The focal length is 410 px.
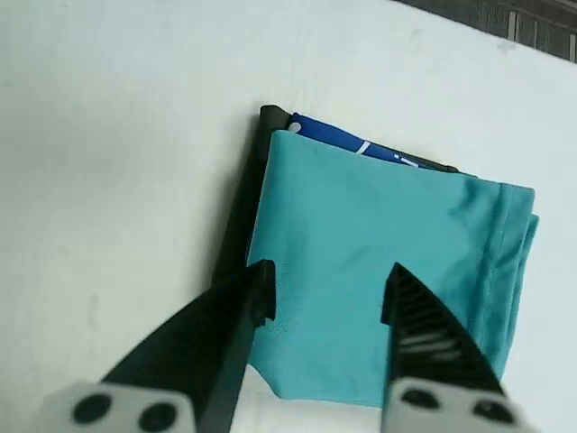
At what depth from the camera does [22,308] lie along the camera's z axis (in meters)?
0.239

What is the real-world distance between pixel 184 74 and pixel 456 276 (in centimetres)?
22.1

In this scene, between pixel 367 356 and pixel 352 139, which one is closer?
pixel 367 356

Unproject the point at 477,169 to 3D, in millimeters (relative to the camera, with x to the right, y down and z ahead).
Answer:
(140, -38, 321)

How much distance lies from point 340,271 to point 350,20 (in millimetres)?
200

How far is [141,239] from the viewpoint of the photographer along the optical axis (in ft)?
0.847

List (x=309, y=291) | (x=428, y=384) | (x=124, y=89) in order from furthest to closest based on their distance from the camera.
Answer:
(x=124, y=89) > (x=309, y=291) > (x=428, y=384)

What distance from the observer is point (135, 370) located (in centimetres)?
8.5

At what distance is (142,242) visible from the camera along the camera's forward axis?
0.847 feet

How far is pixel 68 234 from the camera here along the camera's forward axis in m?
0.249

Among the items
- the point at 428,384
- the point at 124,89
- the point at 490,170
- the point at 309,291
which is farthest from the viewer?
the point at 490,170

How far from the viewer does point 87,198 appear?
25.4 cm

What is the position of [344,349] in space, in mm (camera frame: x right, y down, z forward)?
(25, 72, 220)

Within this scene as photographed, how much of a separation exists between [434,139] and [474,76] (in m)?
0.068

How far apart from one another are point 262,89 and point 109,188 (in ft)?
0.403

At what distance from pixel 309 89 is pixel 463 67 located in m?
0.133

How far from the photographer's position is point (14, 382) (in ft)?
0.764

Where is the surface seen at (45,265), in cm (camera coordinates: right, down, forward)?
(-15.2, 2.9, 24.4)

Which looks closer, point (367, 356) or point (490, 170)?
point (367, 356)

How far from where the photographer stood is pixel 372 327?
0.745 ft

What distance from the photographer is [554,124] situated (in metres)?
0.343

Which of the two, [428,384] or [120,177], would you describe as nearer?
[428,384]

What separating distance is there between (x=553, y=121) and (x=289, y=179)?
25.5 centimetres
